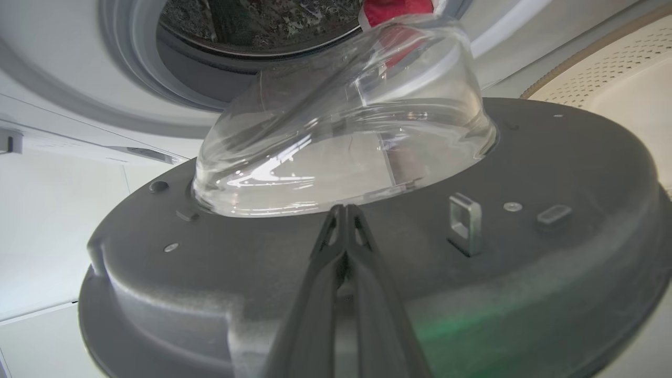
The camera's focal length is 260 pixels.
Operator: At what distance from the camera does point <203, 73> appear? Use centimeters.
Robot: 27.2 cm.
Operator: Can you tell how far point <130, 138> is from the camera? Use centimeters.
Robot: 28.5 cm.
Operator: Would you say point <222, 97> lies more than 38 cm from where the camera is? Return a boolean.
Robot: False
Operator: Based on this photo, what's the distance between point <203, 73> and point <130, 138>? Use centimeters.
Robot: 11.2 cm.
